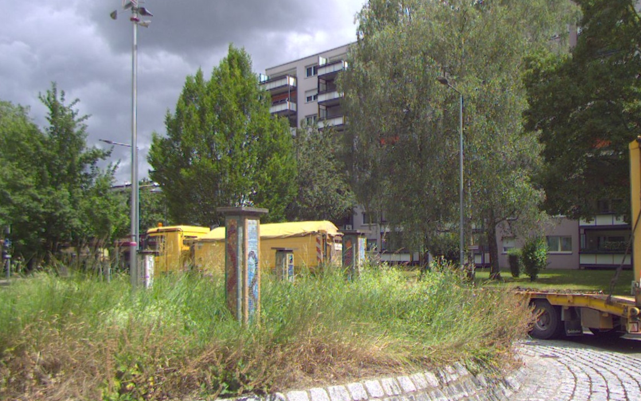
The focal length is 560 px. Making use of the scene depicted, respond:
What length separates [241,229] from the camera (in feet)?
20.0

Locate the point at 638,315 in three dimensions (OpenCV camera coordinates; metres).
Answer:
(5.24, 1.82, 8.93)

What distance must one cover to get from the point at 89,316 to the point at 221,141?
1952cm

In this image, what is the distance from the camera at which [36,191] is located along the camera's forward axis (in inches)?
1738

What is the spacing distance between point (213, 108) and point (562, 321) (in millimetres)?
17446

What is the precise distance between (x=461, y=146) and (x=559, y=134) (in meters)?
5.15

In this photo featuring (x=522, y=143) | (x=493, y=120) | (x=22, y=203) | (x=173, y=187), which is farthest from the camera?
(x=22, y=203)

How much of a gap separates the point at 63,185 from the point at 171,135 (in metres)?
27.4

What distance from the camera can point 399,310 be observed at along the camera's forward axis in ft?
21.3

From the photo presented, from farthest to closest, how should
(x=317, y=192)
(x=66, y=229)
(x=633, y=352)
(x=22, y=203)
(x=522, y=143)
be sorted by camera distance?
(x=317, y=192)
(x=66, y=229)
(x=22, y=203)
(x=522, y=143)
(x=633, y=352)

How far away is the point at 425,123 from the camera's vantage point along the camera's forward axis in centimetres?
2762

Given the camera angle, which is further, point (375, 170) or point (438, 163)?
point (375, 170)

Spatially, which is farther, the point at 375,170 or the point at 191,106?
the point at 375,170

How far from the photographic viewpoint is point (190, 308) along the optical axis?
16.5ft

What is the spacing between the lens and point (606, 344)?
9.71 meters

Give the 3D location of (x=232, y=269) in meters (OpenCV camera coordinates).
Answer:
(-0.93, 0.71, 6.03)

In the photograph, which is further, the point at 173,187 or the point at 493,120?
the point at 493,120

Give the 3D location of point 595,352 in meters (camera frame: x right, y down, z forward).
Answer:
(4.31, 2.28, 8.49)

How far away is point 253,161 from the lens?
2691 centimetres

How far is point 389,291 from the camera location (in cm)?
677

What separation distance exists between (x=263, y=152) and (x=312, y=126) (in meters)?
38.6

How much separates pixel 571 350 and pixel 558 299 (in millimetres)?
1901

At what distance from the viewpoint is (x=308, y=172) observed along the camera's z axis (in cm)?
5220
